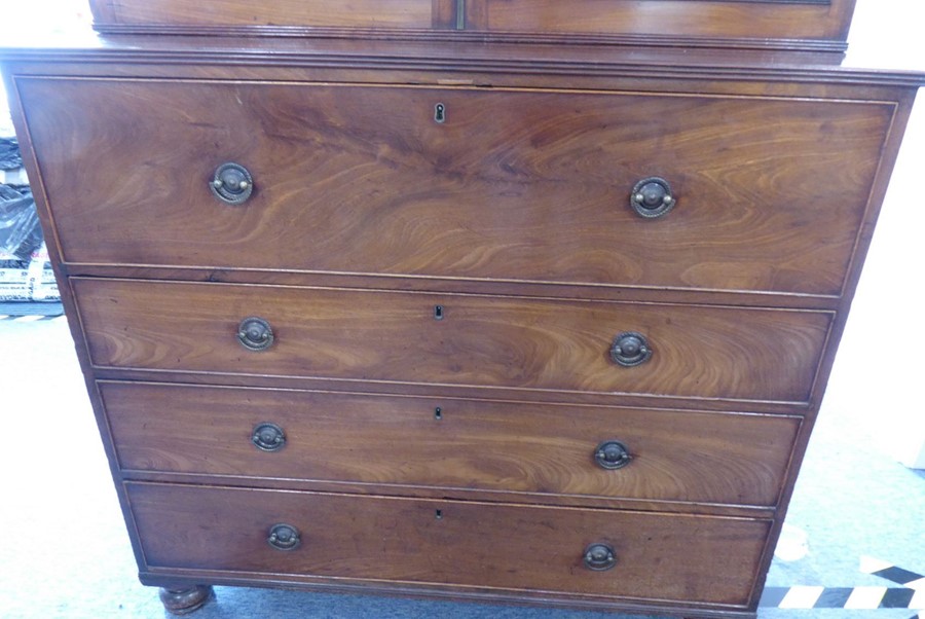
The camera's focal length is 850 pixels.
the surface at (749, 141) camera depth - 1.09 metres
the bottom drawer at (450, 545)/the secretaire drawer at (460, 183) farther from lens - the bottom drawer
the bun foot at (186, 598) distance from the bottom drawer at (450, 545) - 0.50 metres
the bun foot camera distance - 1.51 metres
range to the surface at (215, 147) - 1.13 metres
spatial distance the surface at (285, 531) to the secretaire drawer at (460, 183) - 0.66 metres
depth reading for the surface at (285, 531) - 1.39 metres
